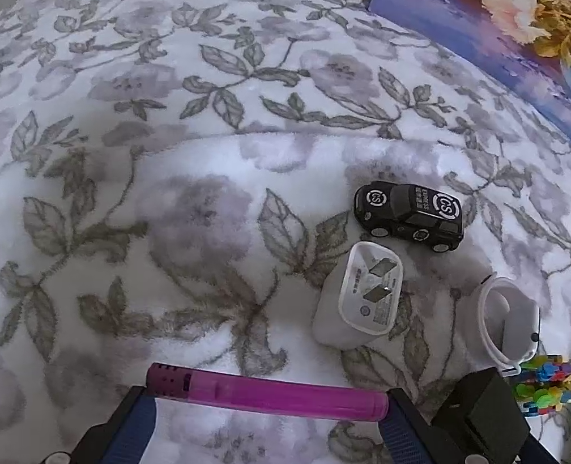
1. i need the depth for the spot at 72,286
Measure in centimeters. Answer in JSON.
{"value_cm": 16.2}
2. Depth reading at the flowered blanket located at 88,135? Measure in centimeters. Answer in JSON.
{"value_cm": 20.9}
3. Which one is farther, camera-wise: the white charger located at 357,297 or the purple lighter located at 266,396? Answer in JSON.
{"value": "white charger"}
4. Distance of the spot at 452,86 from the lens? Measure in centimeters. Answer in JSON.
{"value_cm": 30.2}
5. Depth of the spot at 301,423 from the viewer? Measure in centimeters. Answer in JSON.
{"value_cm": 15.1}
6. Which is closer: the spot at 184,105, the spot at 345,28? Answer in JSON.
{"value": "spot at 184,105"}
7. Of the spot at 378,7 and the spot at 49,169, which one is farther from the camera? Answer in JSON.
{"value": "spot at 378,7"}
